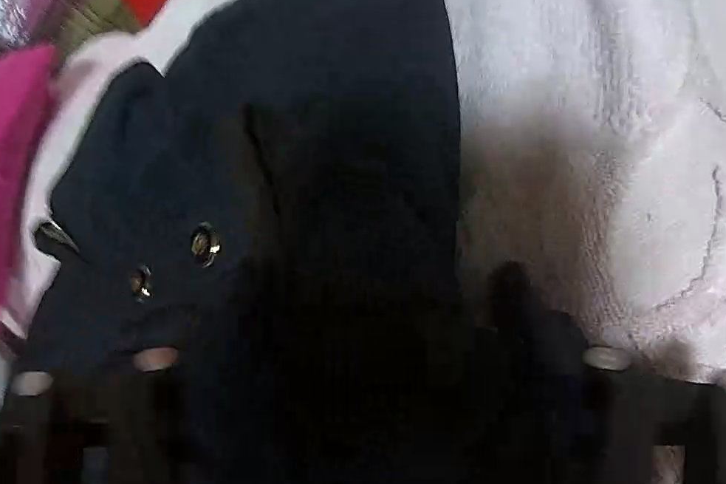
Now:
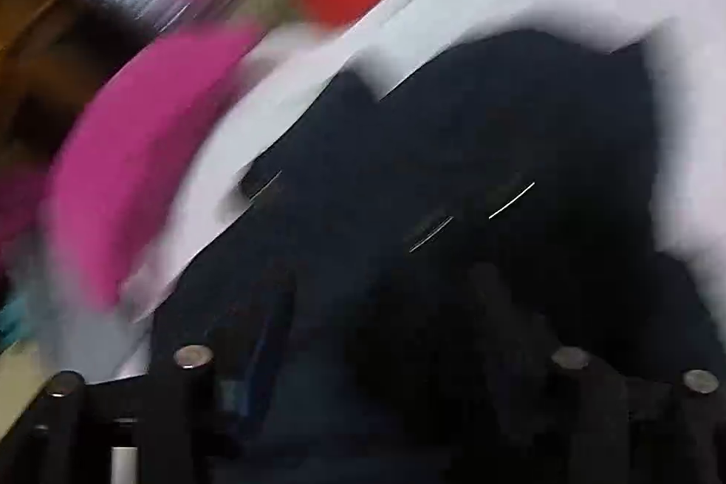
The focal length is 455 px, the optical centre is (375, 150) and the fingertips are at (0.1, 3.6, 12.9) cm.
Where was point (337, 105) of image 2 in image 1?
[124, 103]
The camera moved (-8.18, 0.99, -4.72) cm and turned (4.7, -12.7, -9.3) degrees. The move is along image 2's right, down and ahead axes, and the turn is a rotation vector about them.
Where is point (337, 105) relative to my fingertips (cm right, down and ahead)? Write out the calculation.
Same point in image 1: (124, 103)
Lens distortion: too large to triangulate
Depth by eye ≈ 35.5 cm
Right of the camera = (x - centre x) × depth / focal length = (337 - 375) × 35.5 / 455 = -3.0 cm
Down from the camera = (y - centre y) × depth / focal length = (105 - 150) × 35.5 / 455 = -3.5 cm
From the fingertips = (right, down, depth) - fingertips = (-3.0, -3.5, 35.5) - (0.1, 3.6, 12.9) = (-3.1, -7.1, 22.6) cm
Between the fingers? no
